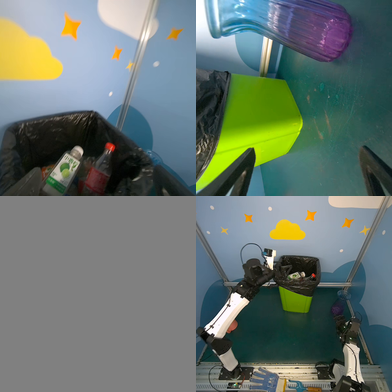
[request] Along the approach direction, how far must the gripper still advance to reach the ribbed blue-purple vase located at (290, 28)? [millimeters]
[reply] 126 millimeters
[request] quick check: the ribbed blue-purple vase located at (290, 28) left or right of the tool tip
[reply] left
[request] To aim straight at the ribbed blue-purple vase located at (290, 28), how far up or down in the end effector's frame should the gripper travel? [millimeters]
[reply] up 90 millimeters
